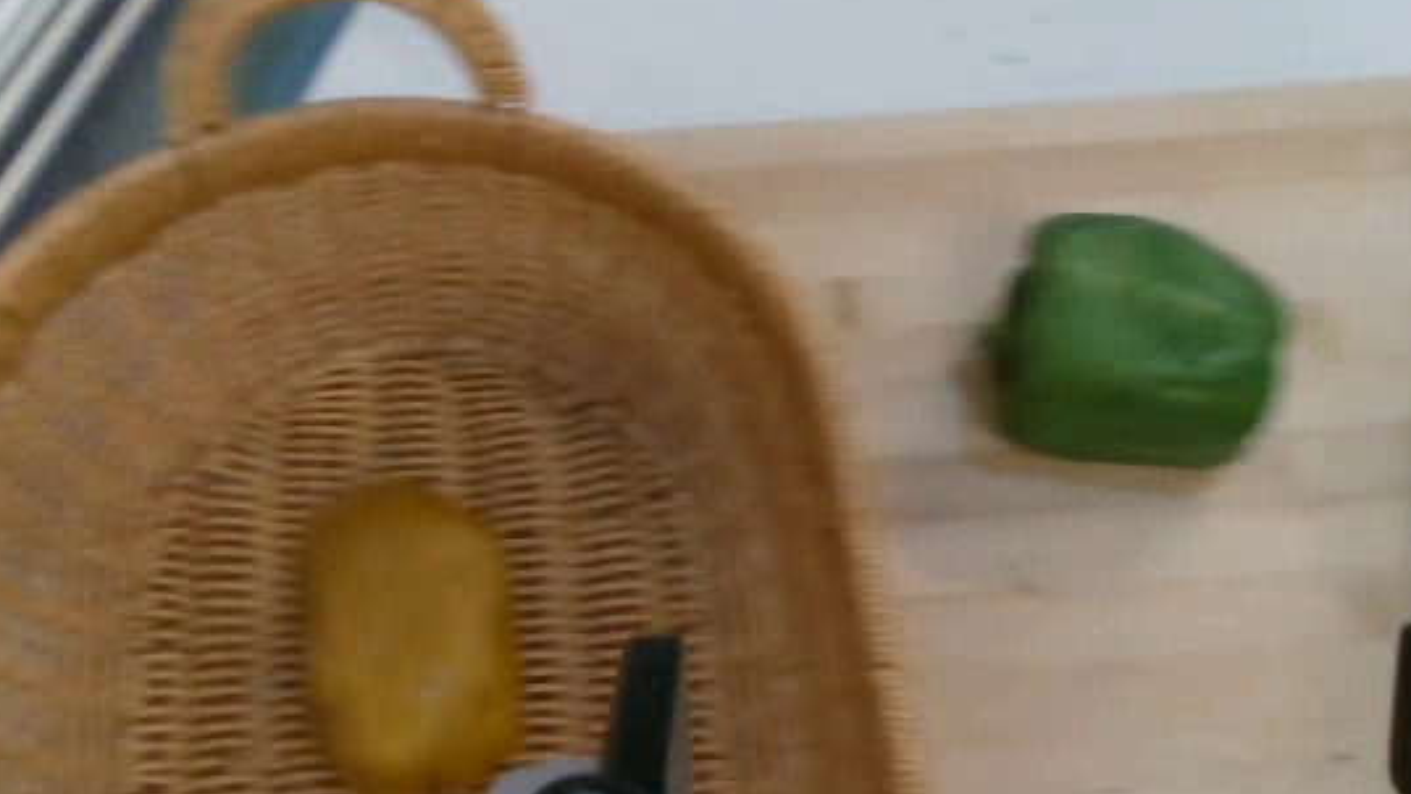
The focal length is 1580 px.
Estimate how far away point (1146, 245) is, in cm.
47.3
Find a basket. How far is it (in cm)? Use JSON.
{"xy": [802, 429], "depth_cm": 44.6}
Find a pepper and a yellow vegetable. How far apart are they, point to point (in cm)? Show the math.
Pepper: pixel (1131, 337), depth ≈ 45.9 cm
Yellow vegetable: pixel (408, 642), depth ≈ 41.6 cm
Offset in the image plane ≈ 21.5 cm
Depth offset = 45.9 - 41.6 = 4.3 cm
Total distance = sqrt(offset in the image plane^2 + depth offset^2) = sqrt(21.5^2 + 4.3^2) = 21.9 cm
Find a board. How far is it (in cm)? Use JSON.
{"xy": [1131, 669], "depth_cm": 47.6}
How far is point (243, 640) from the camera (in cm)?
47.0
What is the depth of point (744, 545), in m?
0.478
